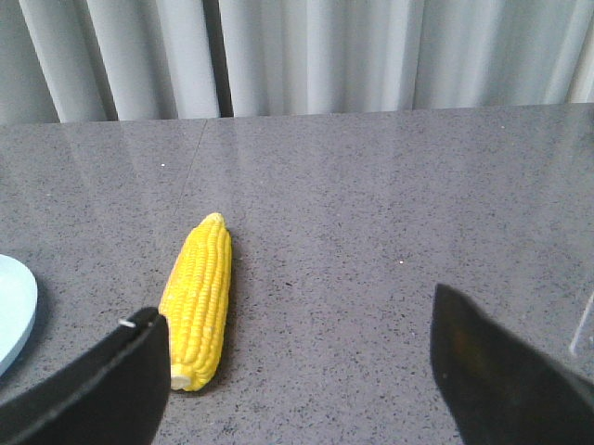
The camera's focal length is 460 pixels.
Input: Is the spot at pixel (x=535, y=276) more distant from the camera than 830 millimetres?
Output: nope
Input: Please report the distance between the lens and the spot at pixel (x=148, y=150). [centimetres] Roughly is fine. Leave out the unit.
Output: 62
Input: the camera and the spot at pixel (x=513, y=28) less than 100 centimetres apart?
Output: yep
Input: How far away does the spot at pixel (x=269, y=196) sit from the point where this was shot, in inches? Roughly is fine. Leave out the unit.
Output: 20
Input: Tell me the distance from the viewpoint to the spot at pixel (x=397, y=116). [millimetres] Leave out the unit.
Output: 677
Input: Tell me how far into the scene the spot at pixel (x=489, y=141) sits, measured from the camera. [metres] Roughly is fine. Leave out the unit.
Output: 0.60
